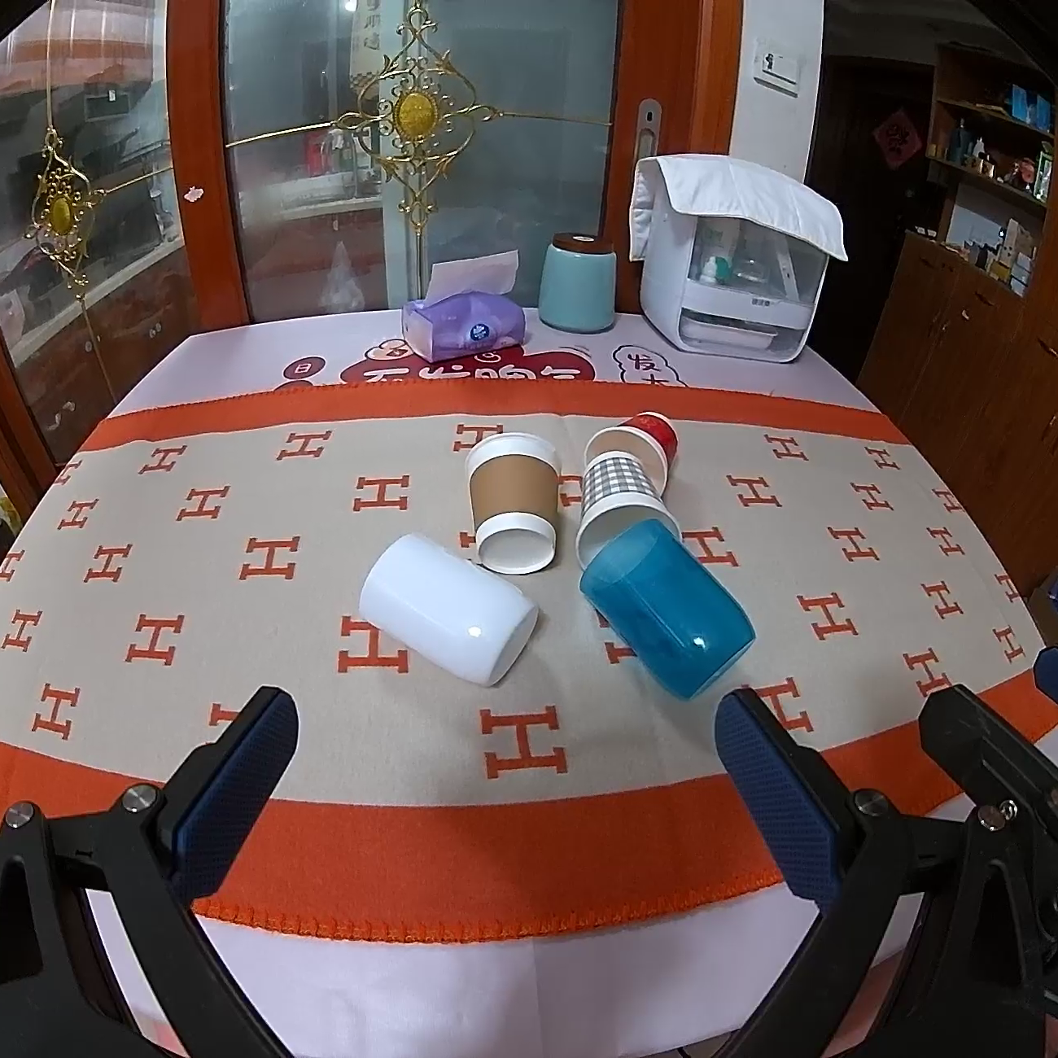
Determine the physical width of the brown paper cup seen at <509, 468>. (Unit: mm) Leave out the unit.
59

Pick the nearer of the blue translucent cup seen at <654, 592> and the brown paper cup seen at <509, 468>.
blue translucent cup

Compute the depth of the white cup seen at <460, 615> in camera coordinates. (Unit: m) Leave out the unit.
0.276

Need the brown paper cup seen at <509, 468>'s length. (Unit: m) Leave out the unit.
0.102

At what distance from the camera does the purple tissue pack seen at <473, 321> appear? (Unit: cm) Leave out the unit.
57.6

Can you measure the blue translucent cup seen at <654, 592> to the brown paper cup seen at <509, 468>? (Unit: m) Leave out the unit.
0.134

